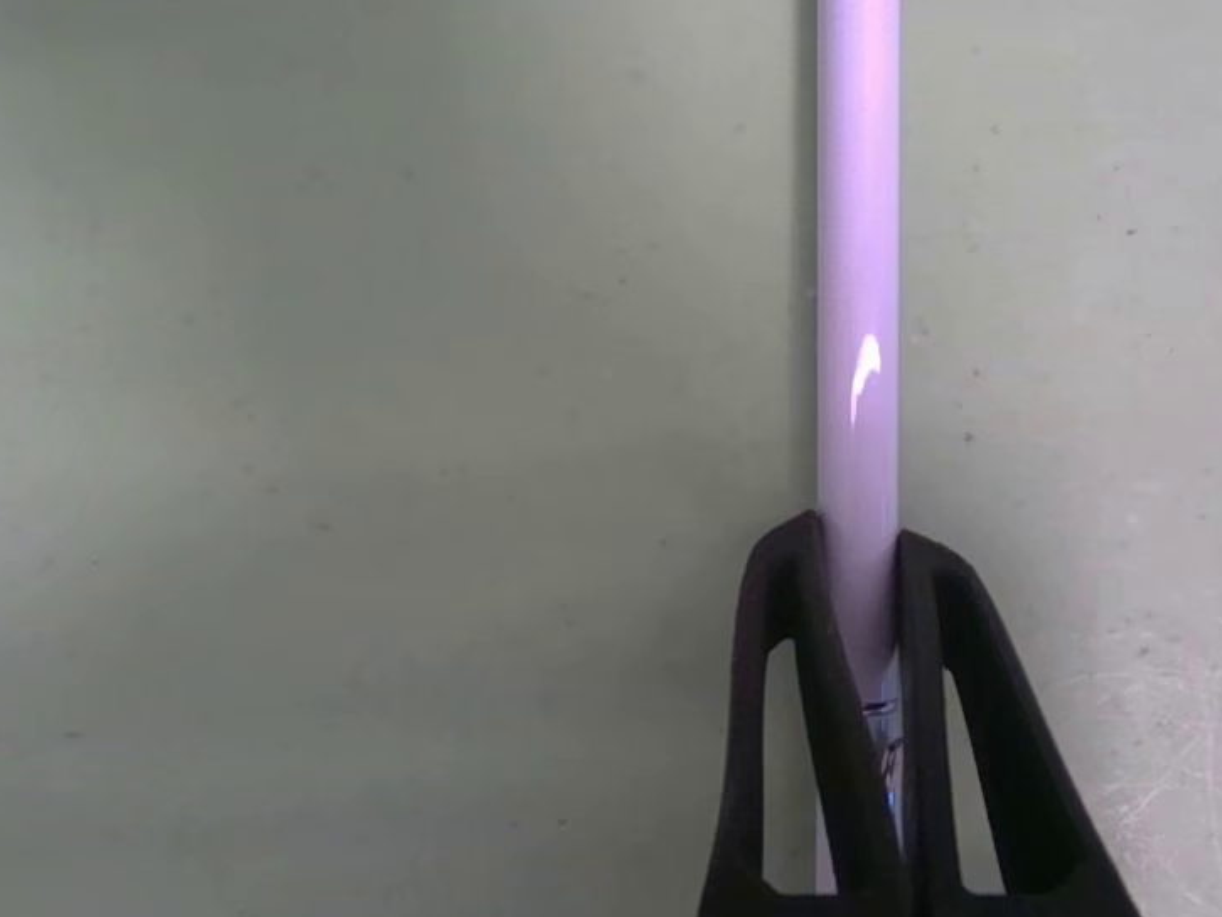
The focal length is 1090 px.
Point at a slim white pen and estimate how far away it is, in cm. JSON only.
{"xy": [860, 235], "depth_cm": 13.3}
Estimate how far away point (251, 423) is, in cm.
13.5
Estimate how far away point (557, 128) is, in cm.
13.3
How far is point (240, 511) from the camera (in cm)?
13.6
